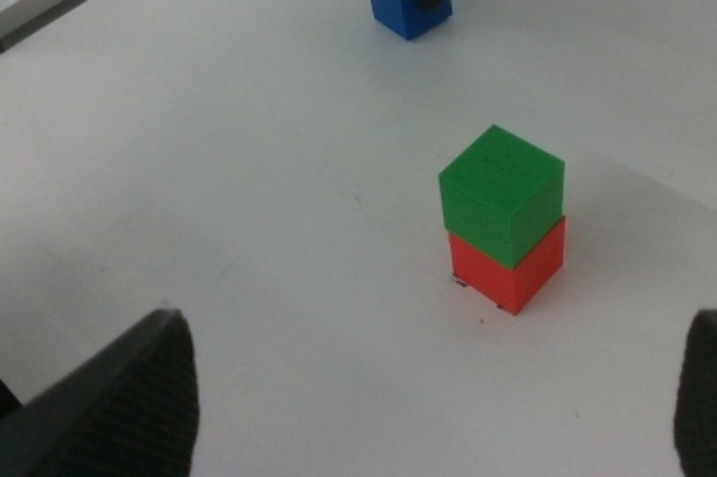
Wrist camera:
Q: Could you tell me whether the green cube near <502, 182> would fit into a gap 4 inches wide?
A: Yes.
